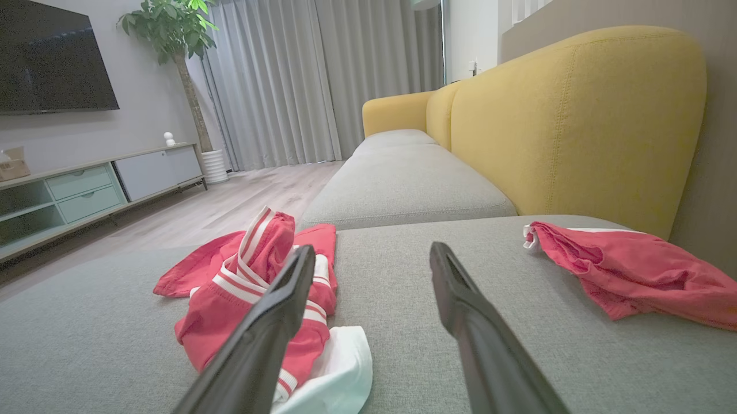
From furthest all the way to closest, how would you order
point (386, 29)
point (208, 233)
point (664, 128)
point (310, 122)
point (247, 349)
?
point (310, 122), point (386, 29), point (208, 233), point (664, 128), point (247, 349)

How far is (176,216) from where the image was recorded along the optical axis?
221.2 centimetres

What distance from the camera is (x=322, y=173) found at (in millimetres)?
3053

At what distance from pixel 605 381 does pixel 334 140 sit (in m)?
3.801

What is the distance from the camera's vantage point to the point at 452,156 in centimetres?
116.4

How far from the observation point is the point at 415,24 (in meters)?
3.210

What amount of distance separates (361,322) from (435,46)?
383.1 centimetres

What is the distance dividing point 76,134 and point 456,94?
273.2 cm

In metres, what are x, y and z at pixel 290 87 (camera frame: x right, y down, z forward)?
(-0.986, -1.800, 3.566)

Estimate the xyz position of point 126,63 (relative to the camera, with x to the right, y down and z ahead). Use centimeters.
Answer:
(-221.4, -152.3, 248.6)

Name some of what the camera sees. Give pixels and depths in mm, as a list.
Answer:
- red cloth (627,272): 234 mm
- garment (247,287): 234 mm

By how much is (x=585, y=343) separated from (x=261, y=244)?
0.948ft

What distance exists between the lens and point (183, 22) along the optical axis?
2.698m

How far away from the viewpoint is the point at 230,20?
3332mm

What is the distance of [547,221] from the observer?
478 mm

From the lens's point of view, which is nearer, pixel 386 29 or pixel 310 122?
pixel 386 29

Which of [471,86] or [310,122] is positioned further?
[310,122]

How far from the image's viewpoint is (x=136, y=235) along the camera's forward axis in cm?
189.5
